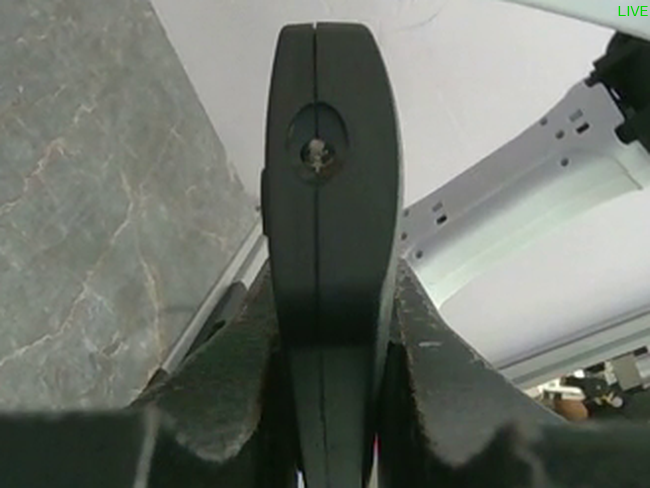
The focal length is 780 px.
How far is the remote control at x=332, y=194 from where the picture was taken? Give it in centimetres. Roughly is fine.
8cm
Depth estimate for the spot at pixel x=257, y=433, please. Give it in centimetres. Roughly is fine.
7cm
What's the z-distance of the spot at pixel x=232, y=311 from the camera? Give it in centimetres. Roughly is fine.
64cm
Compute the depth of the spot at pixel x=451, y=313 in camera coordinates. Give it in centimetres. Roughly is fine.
89cm
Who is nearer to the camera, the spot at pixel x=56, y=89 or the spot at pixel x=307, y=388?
the spot at pixel x=307, y=388
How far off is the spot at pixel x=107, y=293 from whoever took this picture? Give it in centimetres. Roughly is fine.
49cm
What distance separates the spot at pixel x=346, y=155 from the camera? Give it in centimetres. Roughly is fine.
8cm
